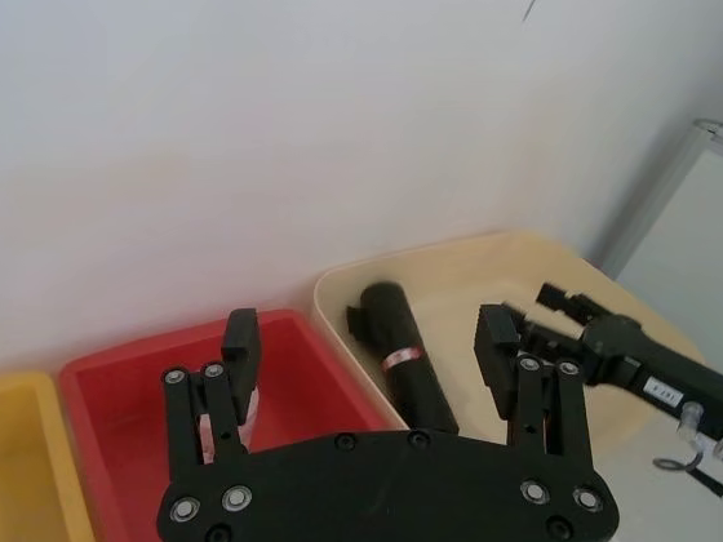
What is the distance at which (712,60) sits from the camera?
0.786 metres

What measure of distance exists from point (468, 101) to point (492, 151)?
0.093 metres

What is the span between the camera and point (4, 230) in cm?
26.9

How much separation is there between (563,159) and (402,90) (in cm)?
34.6

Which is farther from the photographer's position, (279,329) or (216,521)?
(279,329)

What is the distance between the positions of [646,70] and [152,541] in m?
0.741

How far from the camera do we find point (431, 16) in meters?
0.372

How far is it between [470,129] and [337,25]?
0.204 meters

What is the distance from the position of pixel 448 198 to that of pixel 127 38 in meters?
0.359

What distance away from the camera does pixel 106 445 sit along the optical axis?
0.359 m

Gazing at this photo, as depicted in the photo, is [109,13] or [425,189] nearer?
[109,13]

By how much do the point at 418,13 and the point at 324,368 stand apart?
0.899 ft

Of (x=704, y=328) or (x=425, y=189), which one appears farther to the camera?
(x=704, y=328)

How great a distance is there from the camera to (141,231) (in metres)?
0.325

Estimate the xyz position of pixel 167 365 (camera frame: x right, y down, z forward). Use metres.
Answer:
(-0.146, 0.071, 0.377)

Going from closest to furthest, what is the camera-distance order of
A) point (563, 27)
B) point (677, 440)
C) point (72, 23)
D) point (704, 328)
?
1. point (72, 23)
2. point (563, 27)
3. point (677, 440)
4. point (704, 328)

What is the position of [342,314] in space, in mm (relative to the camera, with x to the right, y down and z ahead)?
(-19, 43, 507)

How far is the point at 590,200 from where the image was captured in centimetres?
81.8

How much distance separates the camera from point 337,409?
40.0 centimetres

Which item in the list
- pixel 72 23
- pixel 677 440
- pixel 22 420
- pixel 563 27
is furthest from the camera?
pixel 677 440

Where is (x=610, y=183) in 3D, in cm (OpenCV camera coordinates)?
(40.6, -14.2, 83.3)

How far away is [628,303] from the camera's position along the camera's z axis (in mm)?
611

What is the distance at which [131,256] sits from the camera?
0.331m
